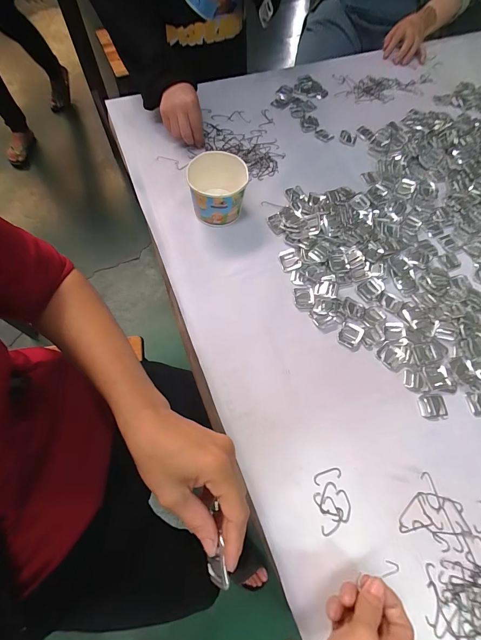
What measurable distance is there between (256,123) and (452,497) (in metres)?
0.713

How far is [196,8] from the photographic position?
568 mm

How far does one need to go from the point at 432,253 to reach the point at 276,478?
1.410 feet

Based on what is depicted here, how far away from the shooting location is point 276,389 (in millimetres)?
394

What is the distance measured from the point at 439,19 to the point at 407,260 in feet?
2.856

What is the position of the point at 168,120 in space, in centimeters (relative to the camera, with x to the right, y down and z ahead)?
(-13.1, -36.2, 54.4)

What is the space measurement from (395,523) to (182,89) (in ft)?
2.272

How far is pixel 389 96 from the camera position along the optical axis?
0.689 m

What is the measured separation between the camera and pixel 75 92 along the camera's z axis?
6.658 feet

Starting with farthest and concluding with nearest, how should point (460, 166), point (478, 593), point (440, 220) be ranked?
point (460, 166), point (440, 220), point (478, 593)

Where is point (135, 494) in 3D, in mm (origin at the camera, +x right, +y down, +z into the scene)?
(-163, 273, 469)

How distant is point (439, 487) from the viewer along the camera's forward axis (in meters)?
0.356

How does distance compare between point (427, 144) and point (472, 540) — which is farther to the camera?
point (427, 144)

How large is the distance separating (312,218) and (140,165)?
1.089 feet

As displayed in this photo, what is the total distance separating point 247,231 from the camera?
0.504 meters

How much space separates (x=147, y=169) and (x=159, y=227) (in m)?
0.140

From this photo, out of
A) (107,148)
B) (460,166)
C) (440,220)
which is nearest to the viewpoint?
(440,220)

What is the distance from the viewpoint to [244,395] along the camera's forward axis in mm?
386

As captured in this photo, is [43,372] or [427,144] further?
[427,144]

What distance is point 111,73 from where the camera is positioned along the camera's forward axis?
1041 millimetres

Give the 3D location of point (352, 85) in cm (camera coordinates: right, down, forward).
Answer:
(26.9, -56.2, 72.0)

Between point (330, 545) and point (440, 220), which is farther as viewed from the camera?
point (440, 220)

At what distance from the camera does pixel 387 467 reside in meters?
0.365
